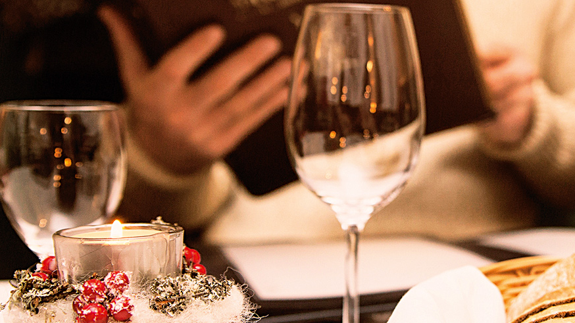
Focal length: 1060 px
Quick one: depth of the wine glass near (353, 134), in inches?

24.5in

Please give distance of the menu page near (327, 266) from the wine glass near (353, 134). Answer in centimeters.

19.3cm

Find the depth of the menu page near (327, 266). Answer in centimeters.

78.6cm

